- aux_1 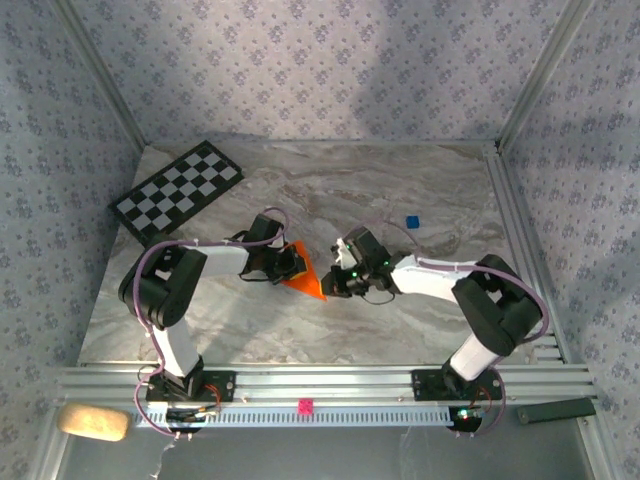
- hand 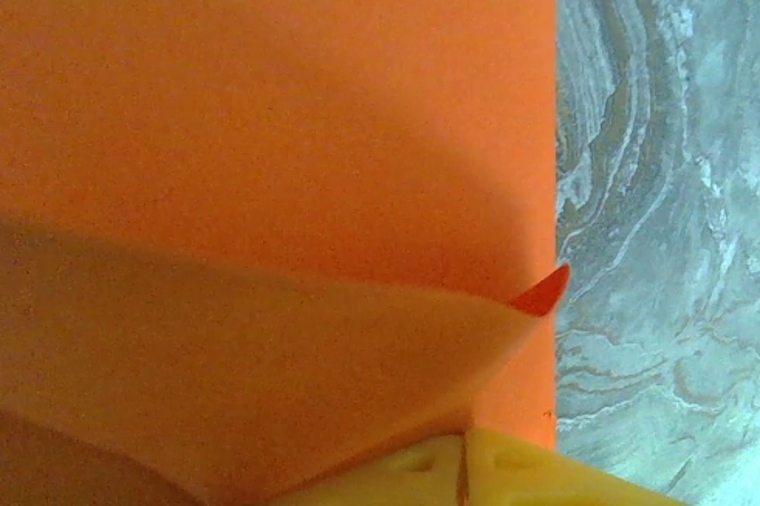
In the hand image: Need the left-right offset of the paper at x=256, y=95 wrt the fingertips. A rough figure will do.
left: 18mm
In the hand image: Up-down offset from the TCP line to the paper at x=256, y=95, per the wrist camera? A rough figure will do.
up: 60mm
